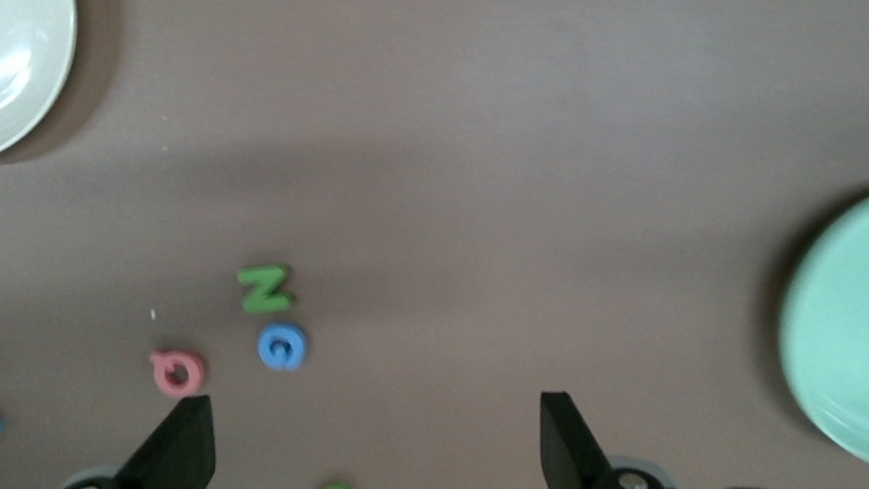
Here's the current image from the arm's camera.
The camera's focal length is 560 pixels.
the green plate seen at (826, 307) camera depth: 0.374 meters.
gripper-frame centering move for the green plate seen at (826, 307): 0.294 meters right, 0.037 meters down.
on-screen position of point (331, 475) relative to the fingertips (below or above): Below.
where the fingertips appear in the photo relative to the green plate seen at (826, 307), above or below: Below.
